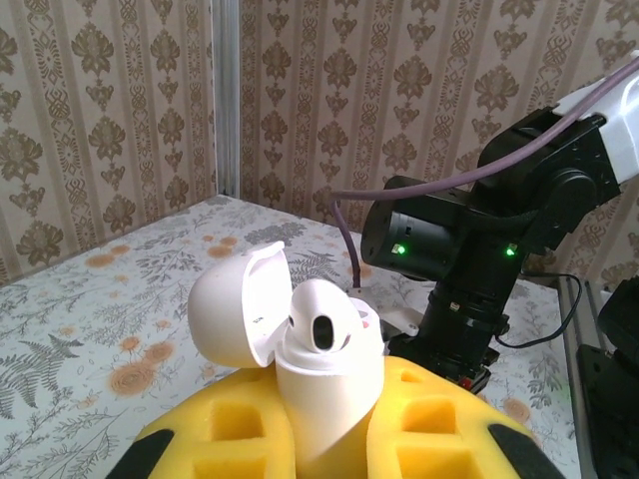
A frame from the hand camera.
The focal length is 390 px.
Prompt: closer to camera: the point at 619,364 or the point at 429,17?
Response: The point at 619,364

Prompt: What's the length of the vector from the white charging case seen at 334,394 to the lid seen at 232,311 (mm)?
Response: Roughly 22 millimetres

Prompt: Depth to the point at 49,169, please. Measure in mm.
Response: Roughly 575 millimetres

